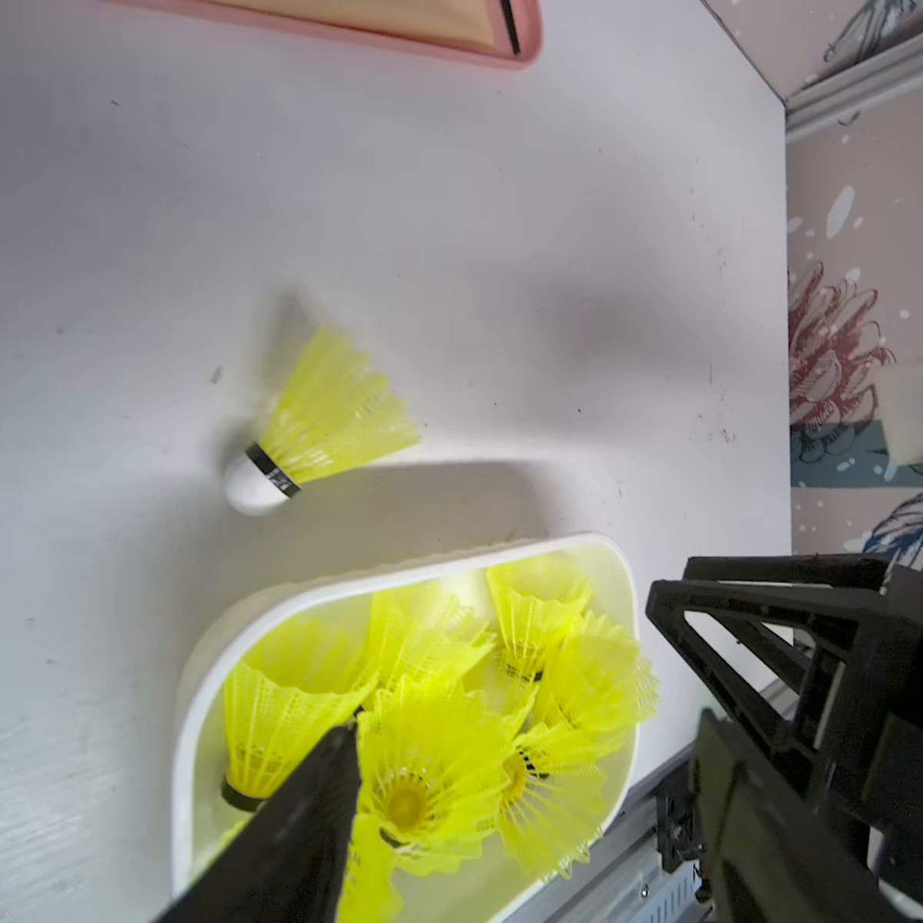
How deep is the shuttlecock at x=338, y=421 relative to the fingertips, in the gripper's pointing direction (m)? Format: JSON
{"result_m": 0.141}
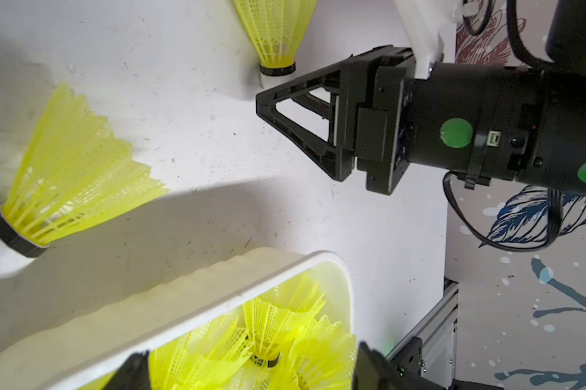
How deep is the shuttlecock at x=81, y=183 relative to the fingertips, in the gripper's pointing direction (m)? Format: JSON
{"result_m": 0.064}
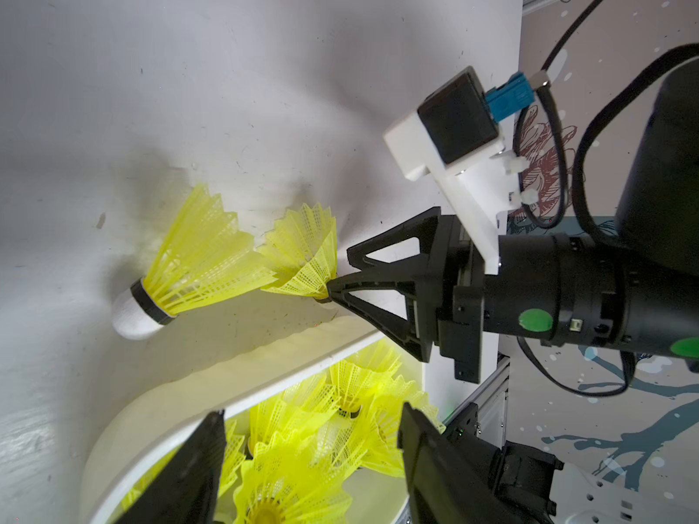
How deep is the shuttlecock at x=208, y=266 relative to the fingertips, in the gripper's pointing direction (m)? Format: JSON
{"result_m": 0.064}
